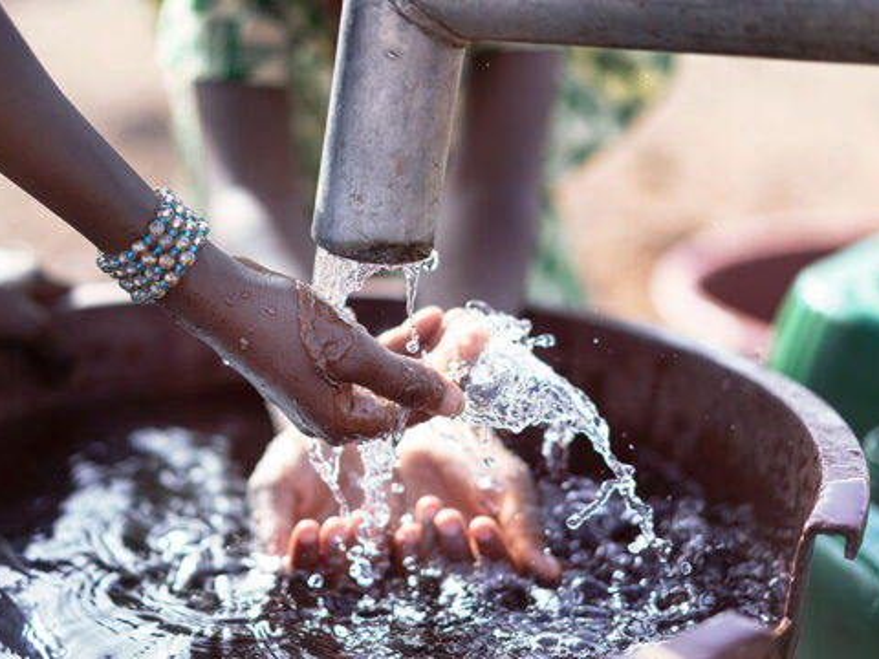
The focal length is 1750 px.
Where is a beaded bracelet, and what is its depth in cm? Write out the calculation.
Location: (158, 251)
Edges: (125, 290), (193, 211)
Apparent size = √((193 − 125)² + (290 − 211)²) = 104 px
Real size ≈ 5.3 cm
Distance from the camera = focal length × real size ÷ apparent size = 1750 × 5.3 ÷ 104 = 89.2 cm
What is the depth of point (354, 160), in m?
0.86
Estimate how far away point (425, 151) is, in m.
0.87
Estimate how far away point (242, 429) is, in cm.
122.8
